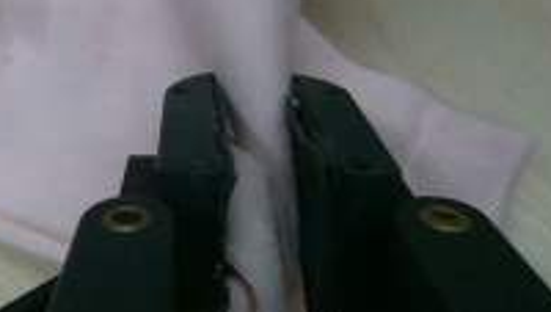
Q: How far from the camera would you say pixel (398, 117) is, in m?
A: about 0.114 m
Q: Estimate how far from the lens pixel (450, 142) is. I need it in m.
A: about 0.120 m
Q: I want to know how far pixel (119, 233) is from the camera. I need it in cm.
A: about 6.5 cm
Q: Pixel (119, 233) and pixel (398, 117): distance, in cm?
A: about 6.4 cm
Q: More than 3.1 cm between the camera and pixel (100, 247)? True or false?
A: true
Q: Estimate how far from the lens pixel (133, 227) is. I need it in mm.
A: about 66 mm
